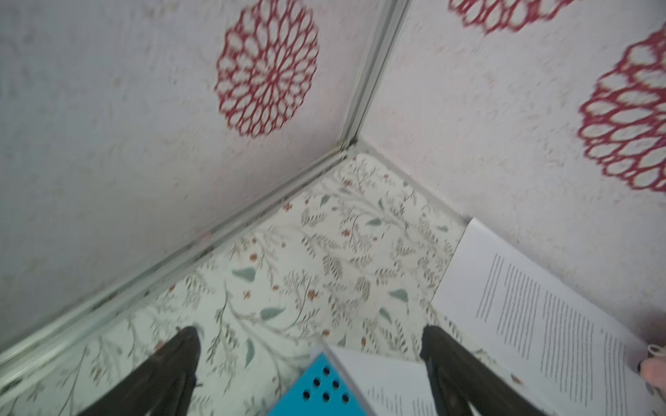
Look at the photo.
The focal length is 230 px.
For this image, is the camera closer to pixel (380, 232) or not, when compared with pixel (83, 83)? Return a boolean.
False
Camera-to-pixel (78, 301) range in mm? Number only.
284
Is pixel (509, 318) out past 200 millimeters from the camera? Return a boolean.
True
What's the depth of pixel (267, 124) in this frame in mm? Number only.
362
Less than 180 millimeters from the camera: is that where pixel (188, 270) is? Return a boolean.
False
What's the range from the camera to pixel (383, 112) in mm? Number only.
504
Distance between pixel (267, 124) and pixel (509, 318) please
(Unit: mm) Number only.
460
